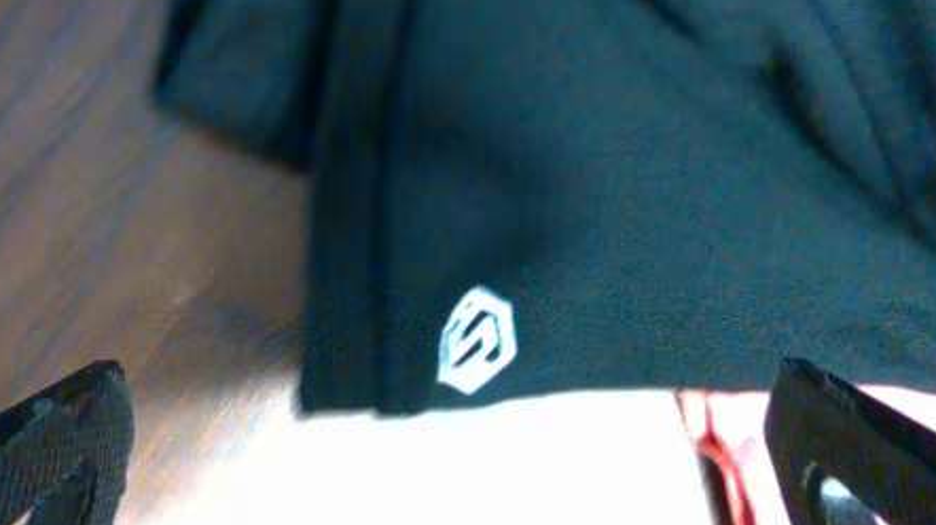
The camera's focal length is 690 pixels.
Along the approach vector, what's the offset from the TCP to the black garment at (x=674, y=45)? Answer in mm. 68
Which way to the black garment from the tool tip, left or right? right
Find the gripper-frame vertical offset from the pointing axis to the black garment. Answer in mm. 35 up
